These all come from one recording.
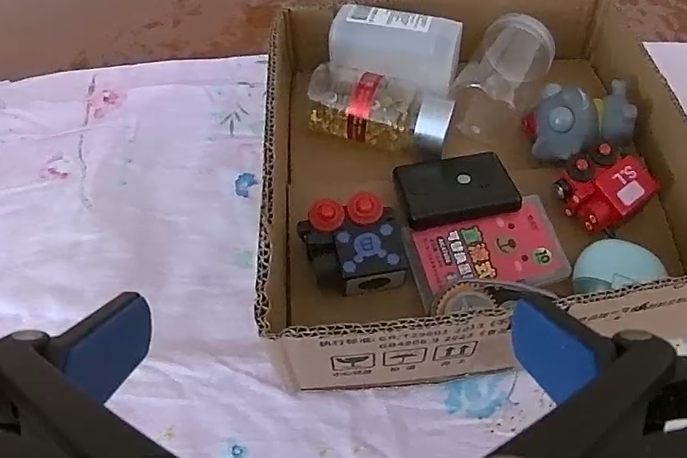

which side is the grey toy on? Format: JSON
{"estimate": "right"}
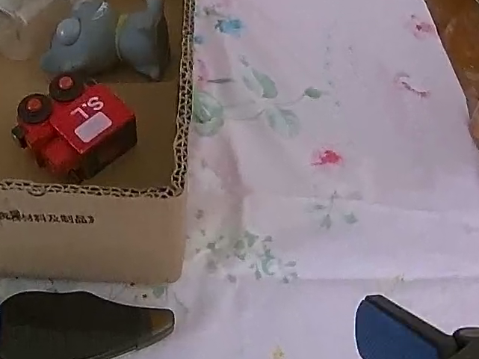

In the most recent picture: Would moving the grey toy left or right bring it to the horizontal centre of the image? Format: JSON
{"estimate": "right"}
